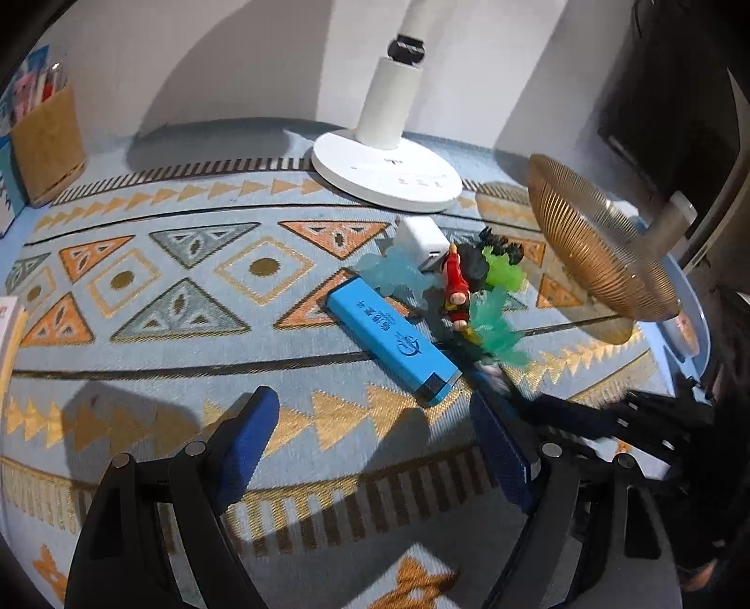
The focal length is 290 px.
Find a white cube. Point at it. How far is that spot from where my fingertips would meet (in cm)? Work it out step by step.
Where the fingertips would meet: pixel (370, 388), depth ≈ 13.1 cm
White cube: pixel (420, 240), depth ≈ 17.6 cm
Forward = object depth - fingertip depth = 17.6 - 13.1 = 4.5 cm
Right of the fingertips ≈ 3.1 cm
Down from the fingertips ≈ -8.1 cm
Distance = sqrt(forward^2 + right^2 + down^2) = sqrt(4.5^2 + 3.1^2 + (-8.1)^2) = 9.8 cm
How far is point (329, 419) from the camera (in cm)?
12.5
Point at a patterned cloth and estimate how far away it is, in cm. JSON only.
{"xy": [168, 299], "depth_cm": 13.5}
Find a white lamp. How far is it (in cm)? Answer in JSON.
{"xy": [368, 161], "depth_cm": 24.4}
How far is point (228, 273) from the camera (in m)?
0.156
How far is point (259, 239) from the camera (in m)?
0.178
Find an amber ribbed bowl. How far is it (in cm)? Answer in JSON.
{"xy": [595, 240], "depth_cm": 18.2}
